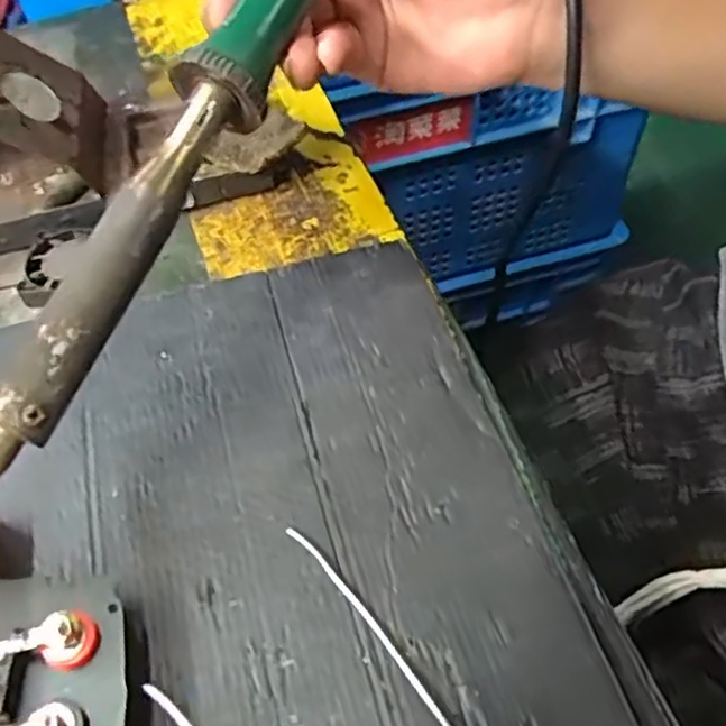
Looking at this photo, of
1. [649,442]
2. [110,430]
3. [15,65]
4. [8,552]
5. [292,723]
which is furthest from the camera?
[649,442]

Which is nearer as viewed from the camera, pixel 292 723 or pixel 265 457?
pixel 292 723

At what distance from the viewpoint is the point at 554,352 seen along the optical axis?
1.486 ft

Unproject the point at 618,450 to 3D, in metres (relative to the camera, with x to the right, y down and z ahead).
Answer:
(0.137, 0.046, 0.419)

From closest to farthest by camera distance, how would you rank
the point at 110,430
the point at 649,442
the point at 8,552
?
the point at 8,552 < the point at 110,430 < the point at 649,442

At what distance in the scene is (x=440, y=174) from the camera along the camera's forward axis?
29.79 inches

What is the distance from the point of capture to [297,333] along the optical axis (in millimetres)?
307

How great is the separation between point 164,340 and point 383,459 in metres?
0.105

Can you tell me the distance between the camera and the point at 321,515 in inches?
10.35

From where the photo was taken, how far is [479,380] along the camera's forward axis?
29.4cm

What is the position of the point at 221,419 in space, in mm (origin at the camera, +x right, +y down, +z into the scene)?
(-54, 21, 285)

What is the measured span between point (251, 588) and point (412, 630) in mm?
53

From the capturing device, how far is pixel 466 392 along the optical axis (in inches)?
11.32

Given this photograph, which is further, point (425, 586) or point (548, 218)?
point (548, 218)

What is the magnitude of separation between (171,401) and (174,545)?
0.059m

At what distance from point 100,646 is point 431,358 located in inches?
6.05

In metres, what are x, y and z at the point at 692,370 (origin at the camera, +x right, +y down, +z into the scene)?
(0.171, 0.003, 0.404)

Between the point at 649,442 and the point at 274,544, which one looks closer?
the point at 274,544

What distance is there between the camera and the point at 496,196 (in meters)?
0.812

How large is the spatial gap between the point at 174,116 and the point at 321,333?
17.2 cm

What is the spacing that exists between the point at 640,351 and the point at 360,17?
0.238 meters

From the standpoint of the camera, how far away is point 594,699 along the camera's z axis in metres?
0.225

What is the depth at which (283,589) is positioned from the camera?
9.76 inches
